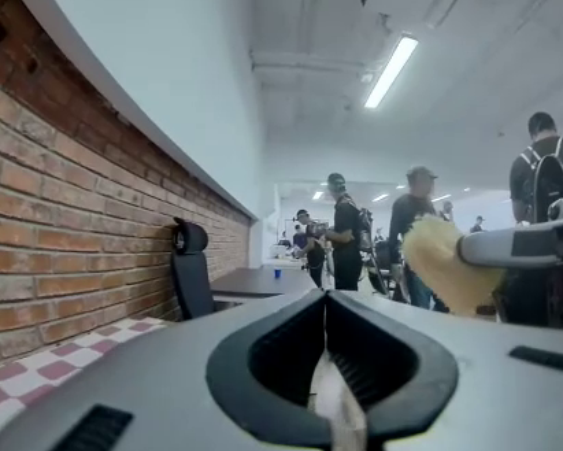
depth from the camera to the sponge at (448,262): 13 cm
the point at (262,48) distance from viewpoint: 184 cm
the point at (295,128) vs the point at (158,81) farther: The point at (295,128)
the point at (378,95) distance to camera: 206 cm
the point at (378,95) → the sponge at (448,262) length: 274 cm
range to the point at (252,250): 332 cm
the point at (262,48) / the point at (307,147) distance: 180 cm
